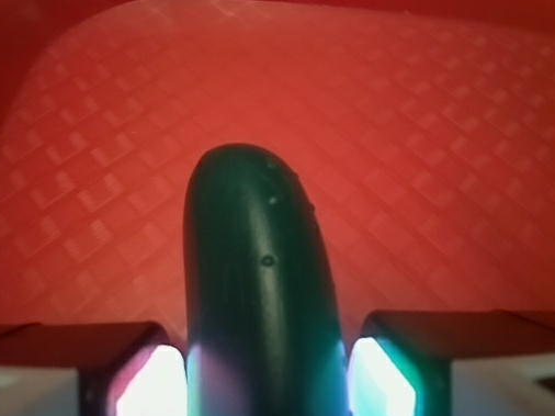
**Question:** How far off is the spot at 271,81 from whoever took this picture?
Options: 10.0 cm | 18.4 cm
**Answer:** 10.0 cm

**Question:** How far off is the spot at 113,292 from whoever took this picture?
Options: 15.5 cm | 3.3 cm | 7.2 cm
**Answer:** 7.2 cm

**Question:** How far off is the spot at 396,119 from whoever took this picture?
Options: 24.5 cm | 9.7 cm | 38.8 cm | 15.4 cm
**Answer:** 9.7 cm

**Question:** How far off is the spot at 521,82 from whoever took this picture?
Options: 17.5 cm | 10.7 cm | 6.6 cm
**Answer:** 10.7 cm

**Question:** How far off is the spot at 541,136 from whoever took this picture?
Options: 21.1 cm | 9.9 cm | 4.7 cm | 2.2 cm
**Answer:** 9.9 cm

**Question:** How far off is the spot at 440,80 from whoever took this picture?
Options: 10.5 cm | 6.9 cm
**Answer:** 10.5 cm

